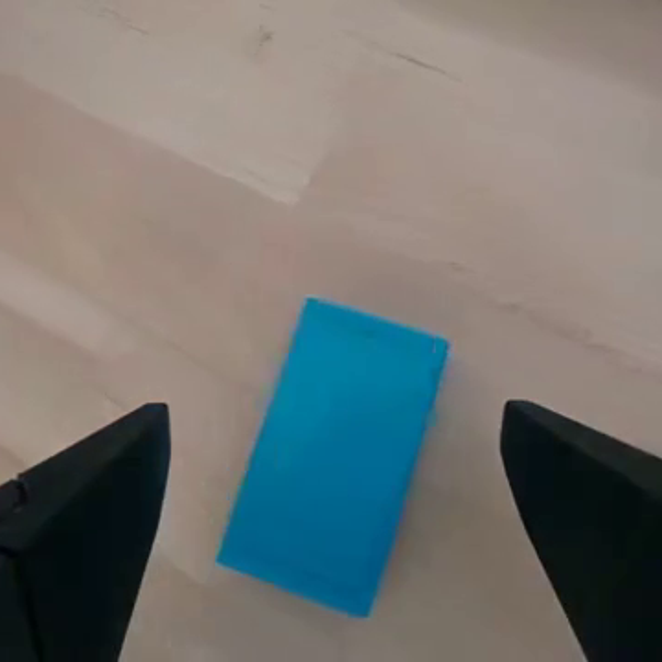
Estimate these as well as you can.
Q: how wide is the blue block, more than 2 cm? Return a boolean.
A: true
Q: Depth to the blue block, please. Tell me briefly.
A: From where the picture was taken, the blue block is about 12.9 cm away.
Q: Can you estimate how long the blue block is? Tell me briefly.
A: The actual length of the blue block is close to 6.1 cm.
